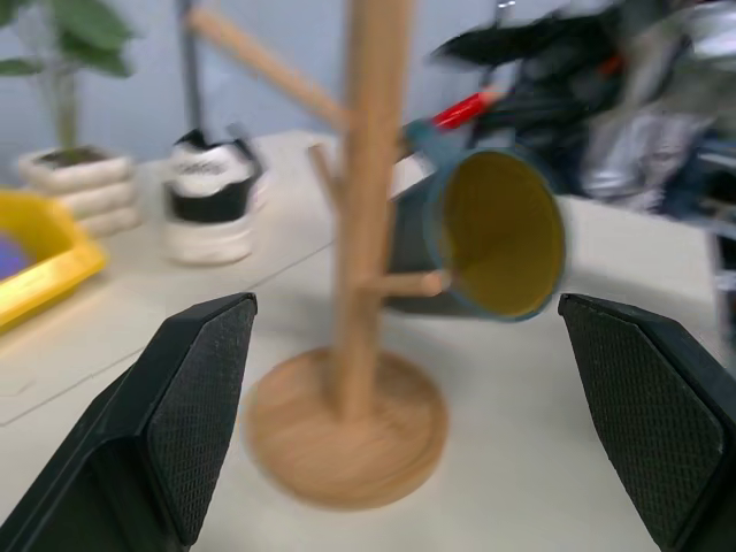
1. Find the depth of the tree at (368, 207). (Unit: mm) Number only.
207
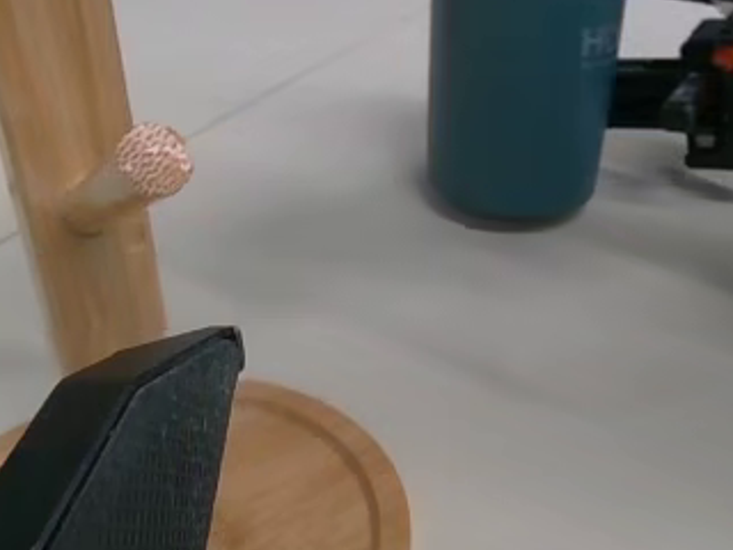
2. Find the depth of the spot at (340, 218). (Unit: mm) Number only.
389
